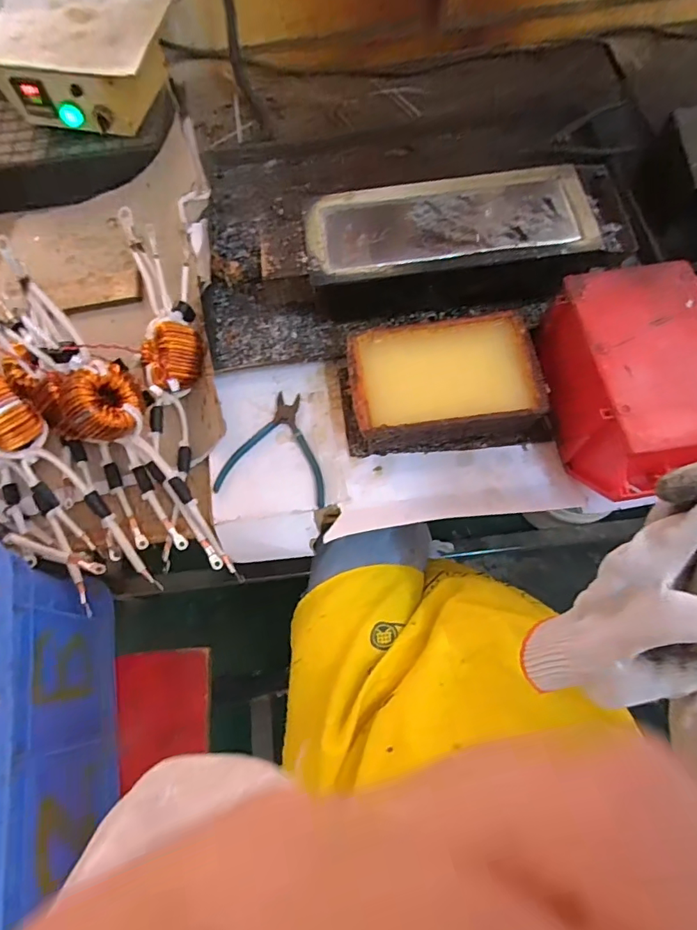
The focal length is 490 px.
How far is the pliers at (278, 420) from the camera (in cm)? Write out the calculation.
Edges: (298, 394), (215, 493)
True size across the view: about 15.2 cm
Size in pixels = sqrt((298 - 215)^2 + (493 - 394)^2) = 129 px
Depth = focal length * true size / size in pixels = 490 * 15.2 / 129 = 57.7 cm
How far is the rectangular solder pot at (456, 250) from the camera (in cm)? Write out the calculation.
Edges: (309, 262), (601, 224)
True size across the view: about 37.8 cm
Size in pixels = sqrt((601 - 309)^2 + (262 - 224)^2) = 294 px
Depth = focal length * true size / size in pixels = 490 * 37.8 / 294 = 63.0 cm
